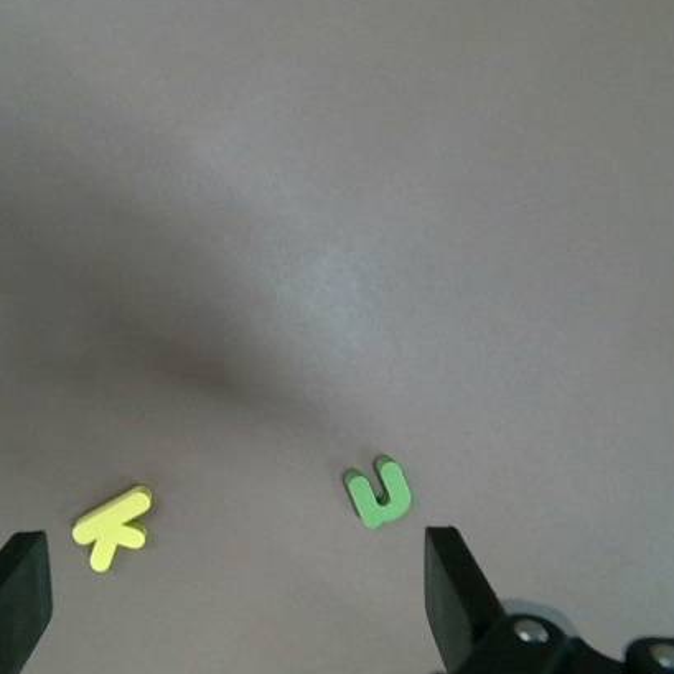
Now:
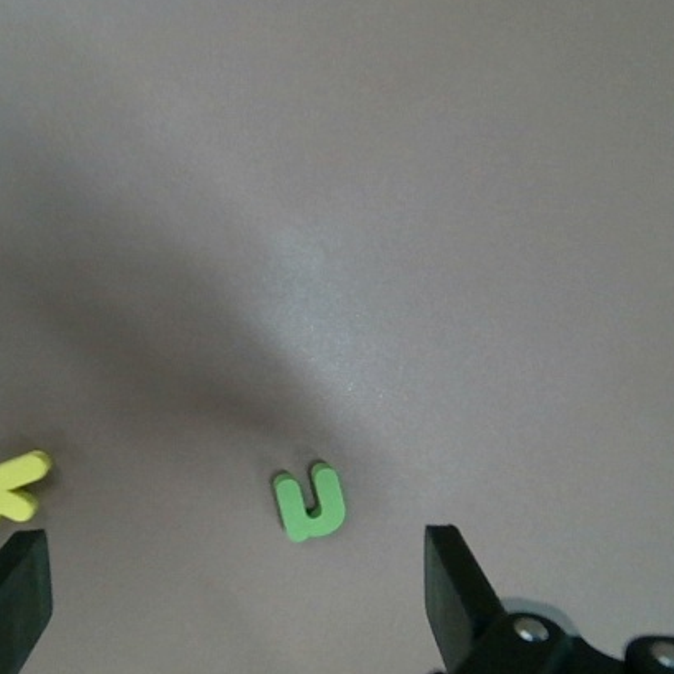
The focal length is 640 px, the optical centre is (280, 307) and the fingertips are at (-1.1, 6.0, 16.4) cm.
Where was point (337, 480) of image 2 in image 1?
[400, 471]
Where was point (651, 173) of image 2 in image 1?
[651, 159]
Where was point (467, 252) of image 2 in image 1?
[486, 250]
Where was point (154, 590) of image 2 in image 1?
[256, 586]
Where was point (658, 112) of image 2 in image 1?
[654, 102]
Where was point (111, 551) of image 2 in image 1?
[215, 559]
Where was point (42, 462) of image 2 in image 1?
[144, 495]
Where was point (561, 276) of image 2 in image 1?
[574, 260]
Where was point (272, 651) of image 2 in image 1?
[363, 620]
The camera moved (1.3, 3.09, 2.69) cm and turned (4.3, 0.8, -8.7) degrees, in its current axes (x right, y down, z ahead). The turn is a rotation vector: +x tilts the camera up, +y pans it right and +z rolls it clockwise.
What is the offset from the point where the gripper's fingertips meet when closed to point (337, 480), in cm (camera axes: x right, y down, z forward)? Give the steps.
In image 1: (400, 471)
Lens distortion: small
Without the rotation = (400, 471) rotated by (-4.3, -0.8, 8.7) degrees = (363, 539)
Parallax in y = 539 − 480 = 59 px
Pixels from centre = 539 − 307 = 232 px
Depth = (focal length × move down − pixels from centre × move ahead) ÷ parallax = (640 × 3.09 − 232 × 2.69) ÷ 59 = (1977.6 − 624.08) ÷ 59 = 1353.52 ÷ 59 = 22.9 cm
Right of the camera = (x − centre x) × depth ÷ focal length = (337 − 280) × 22.9 ÷ 640 = 2.0 cm
Down from the camera = (y − centre y) × depth ÷ focal length = (480 − 307) × 22.9 ÷ 640 = 6.2 cm
Offset = (right, down, depth) − fingertips = (2.0, 6.2, 22.9) − (-1.1, 6.0, 16.4) = (3.1, 0.2, 6.5) cm
Would closing now pinch that exact spot? no
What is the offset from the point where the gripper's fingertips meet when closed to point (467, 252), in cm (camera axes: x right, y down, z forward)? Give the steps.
In image 1: (486, 250)
Lens distortion: small
Without the rotation = (486, 250) rotated by (-4.3, -0.8, 8.7) degrees = (478, 329)
Parallax in y = 329 − 252 = 77 px
Pixels from centre = 329 − 307 = 22 px
Depth = (focal length × move down − pixels from centre × move ahead) ÷ parallax = (640 × 3.09 − 22 × 2.69) ÷ 77 = (1977.6 − 59.18) ÷ 77 = 1918.42 ÷ 77 = 24.9 cm
Right of the camera = (x − centre x) × depth ÷ focal length = (467 − 280) × 24.9 ÷ 640 = 7.3 cm
Down from the camera = (y − centre y) × depth ÷ focal length = (252 − 307) × 24.9 ÷ 640 = -2.1 cm
Offset = (right, down, depth) − fingertips = (7.3, -2.1, 24.9) − (-1.1, 6.0, 16.4) = (8.4, -8.1, 8.5) cm
Would closing now pinch that exact spot? no
